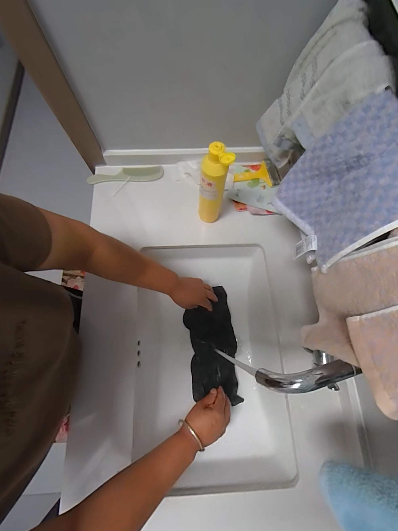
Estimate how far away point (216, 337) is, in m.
0.611
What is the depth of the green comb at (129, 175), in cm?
63.1
